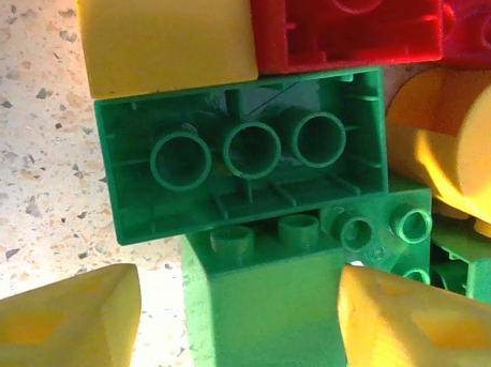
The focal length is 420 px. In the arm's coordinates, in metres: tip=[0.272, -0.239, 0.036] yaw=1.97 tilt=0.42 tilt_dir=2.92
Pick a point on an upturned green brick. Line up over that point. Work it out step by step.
Upturned green brick: at (243, 157)
Spot straight below the gripper: (238, 288)
Offset right in the image ≈ 0.003 m
Offset up in the image ≈ 0.028 m
Image right, in the arm's axes = (cos(yaw), sin(yaw)) = (cos(1.97), sin(1.97)) = (-0.389, 0.921)
Image up, in the arm's axes = (-sin(yaw), cos(yaw)) = (-0.921, -0.389)
Move = offset right × image right + offset up × image up = 0.003 × (-0.389, 0.921) + 0.028 × (-0.921, -0.389) = (-0.027, -0.008) m
Target = tip + move = (0.272, -0.239) + (-0.027, -0.008) = (0.245, -0.247) m
Distance to move = √((-0.027)² + (-0.008)²) = 0.028 m
Lined up before moving (within 0.02 m)? 0.028 ≥ 0.02, so no
